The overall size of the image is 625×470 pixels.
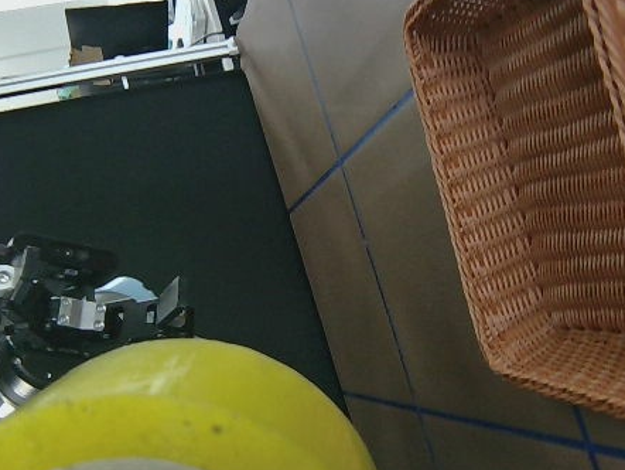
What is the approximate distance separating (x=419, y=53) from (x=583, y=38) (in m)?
0.157

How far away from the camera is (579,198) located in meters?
0.519

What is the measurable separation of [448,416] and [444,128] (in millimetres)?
455

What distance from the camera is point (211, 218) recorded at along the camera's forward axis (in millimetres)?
1375

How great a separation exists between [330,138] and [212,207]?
42.5cm

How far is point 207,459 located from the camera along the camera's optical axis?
10.3 cm

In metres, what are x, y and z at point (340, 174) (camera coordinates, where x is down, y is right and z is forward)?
(-0.096, 0.044, 1.043)

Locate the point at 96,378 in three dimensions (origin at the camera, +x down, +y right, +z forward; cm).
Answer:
(2.4, -3.7, 11.1)

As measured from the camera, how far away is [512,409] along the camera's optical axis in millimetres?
720

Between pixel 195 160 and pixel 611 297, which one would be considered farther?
pixel 195 160

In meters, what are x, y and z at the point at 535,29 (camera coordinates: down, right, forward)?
(-0.163, 0.176, 0.517)

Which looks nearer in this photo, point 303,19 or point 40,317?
point 40,317

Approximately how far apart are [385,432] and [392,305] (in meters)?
0.309

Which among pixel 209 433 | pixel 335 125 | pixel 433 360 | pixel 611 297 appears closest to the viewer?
pixel 209 433

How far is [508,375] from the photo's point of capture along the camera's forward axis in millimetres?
575

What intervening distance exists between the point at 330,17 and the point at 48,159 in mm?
705

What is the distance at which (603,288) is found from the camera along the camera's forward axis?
517 millimetres

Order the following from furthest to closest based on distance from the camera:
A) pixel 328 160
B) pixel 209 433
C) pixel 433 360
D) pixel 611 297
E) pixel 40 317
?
1. pixel 328 160
2. pixel 433 360
3. pixel 611 297
4. pixel 40 317
5. pixel 209 433

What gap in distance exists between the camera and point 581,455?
61.8cm

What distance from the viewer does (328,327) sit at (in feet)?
4.413

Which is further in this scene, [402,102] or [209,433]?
[402,102]

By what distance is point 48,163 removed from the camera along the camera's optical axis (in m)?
1.317

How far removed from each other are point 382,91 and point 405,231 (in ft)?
0.605
